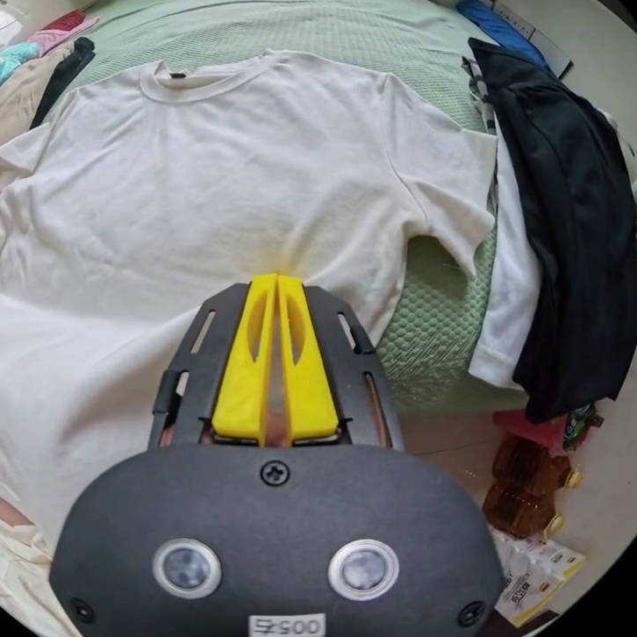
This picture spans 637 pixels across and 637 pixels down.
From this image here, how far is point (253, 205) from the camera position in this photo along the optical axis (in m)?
0.179

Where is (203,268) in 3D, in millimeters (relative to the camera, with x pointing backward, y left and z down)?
(-173, 88, -38)

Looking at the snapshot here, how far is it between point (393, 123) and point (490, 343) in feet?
0.801

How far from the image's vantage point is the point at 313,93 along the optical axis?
7.91 inches

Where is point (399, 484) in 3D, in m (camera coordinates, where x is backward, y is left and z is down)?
(-0.049, -0.020, 0.039)

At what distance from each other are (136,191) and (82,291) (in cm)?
11.2

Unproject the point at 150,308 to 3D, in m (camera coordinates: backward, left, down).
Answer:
(-0.171, 0.137, -0.005)

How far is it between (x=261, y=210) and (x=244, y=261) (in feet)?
0.147

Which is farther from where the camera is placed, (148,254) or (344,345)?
(148,254)

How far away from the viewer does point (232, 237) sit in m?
0.175

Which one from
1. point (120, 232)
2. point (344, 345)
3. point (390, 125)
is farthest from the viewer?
point (390, 125)

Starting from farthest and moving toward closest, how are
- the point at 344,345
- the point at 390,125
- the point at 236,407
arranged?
the point at 390,125 > the point at 344,345 > the point at 236,407

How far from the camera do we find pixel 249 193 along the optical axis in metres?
0.180

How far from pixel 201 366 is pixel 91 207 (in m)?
0.243

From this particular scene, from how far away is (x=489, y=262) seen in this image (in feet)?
0.686

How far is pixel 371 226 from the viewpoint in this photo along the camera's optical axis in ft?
0.617

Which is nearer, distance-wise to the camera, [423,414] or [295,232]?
[295,232]

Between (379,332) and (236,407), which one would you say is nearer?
(236,407)

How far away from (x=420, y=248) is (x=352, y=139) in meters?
0.124

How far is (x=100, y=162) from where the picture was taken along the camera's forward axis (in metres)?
0.166

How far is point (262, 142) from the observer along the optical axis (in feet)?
0.615

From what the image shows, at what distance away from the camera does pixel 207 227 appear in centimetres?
17.4

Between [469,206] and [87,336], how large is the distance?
39.6 centimetres
